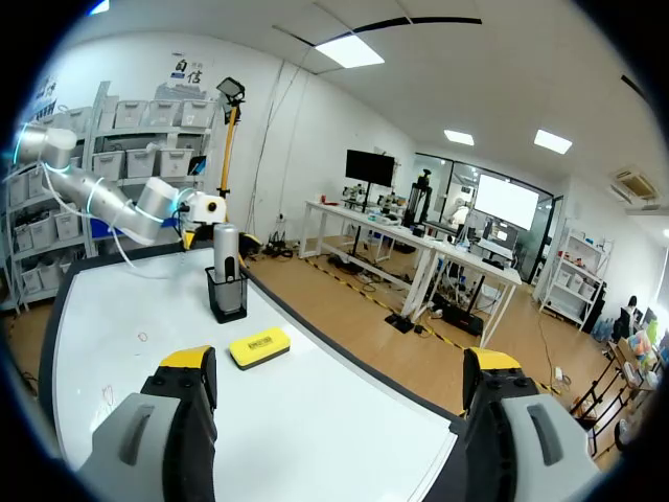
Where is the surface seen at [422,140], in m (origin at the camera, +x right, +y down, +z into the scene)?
(2.113, -2.937, 4.785)

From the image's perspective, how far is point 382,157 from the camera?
2.24 metres

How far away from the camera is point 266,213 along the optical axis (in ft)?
9.22

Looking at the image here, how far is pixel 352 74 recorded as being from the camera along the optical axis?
2.33 m

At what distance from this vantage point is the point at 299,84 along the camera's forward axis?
2324mm

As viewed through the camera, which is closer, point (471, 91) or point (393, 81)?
point (471, 91)

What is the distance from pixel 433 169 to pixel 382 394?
19.739 ft

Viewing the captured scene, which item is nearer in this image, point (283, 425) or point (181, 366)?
point (181, 366)

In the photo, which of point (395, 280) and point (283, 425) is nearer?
point (283, 425)

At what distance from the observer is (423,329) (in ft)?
5.97

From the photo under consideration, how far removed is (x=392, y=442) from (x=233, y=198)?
271.2 centimetres

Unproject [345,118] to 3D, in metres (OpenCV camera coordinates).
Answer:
(0.094, -2.295, 3.178)

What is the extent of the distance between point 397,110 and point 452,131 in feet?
3.95

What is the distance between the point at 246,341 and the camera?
339 mm

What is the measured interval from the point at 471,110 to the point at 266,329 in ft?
12.12

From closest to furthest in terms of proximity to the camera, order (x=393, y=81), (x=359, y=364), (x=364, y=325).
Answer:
1. (x=359, y=364)
2. (x=364, y=325)
3. (x=393, y=81)

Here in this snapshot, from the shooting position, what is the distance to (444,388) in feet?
3.87

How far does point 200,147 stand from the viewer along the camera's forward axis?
170.0 cm

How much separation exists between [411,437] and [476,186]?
5895mm

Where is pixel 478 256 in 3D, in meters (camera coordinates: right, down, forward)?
(1.254, 0.006, 1.719)

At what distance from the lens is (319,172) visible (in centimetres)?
322.7

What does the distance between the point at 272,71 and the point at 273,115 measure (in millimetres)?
644

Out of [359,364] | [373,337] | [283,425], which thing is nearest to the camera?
[283,425]
